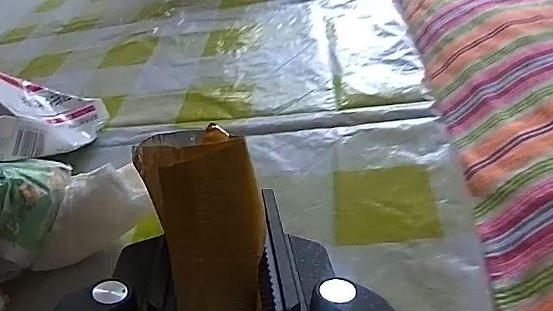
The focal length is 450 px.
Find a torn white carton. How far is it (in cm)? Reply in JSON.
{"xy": [14, 118], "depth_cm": 21.3}
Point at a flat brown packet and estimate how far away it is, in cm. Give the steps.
Pixel: (208, 241)
Endpoints: (170, 254), (265, 231)
Apparent size = sqrt((265 - 170)^2 + (254 - 231)^2) = 98 px
True size: about 1.9 cm
Distance = focal length * true size / apparent size = 450 * 1.9 / 98 = 8.7 cm
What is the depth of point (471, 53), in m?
0.347
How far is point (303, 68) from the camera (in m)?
0.359
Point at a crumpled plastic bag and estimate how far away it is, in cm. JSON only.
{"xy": [6, 212], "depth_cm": 19.6}
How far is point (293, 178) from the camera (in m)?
0.256
